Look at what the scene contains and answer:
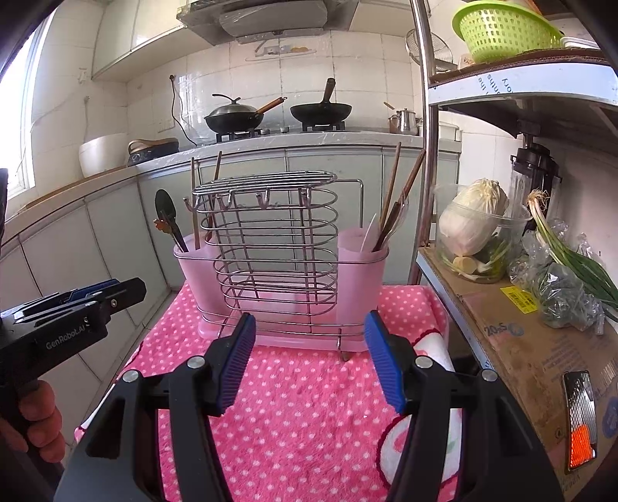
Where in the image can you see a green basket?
[502,27]

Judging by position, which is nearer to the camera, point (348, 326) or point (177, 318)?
point (348, 326)

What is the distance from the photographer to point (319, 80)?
1165 millimetres

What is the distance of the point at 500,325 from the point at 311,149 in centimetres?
85.9

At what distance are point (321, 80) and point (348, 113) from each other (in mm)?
418

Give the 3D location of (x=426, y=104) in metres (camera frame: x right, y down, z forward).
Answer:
(0.257, -0.337, 0.400)

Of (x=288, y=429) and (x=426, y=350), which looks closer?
(x=288, y=429)

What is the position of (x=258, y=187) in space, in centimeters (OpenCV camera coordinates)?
(-4.8, -6.3, 20.8)

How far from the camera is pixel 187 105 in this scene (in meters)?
1.20

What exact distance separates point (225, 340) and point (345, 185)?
934 millimetres

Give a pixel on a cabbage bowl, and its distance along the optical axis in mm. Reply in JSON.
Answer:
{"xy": [475, 231], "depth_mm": 361}

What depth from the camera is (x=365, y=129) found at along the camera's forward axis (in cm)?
130.5

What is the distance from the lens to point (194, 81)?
1124 mm

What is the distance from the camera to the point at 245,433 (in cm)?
21.3

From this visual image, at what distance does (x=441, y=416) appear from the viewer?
0.05 meters

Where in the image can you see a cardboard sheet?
(521,347)

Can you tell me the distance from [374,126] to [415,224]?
0.72 metres

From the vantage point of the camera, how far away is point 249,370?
0.986 ft

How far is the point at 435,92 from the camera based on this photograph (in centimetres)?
35.2
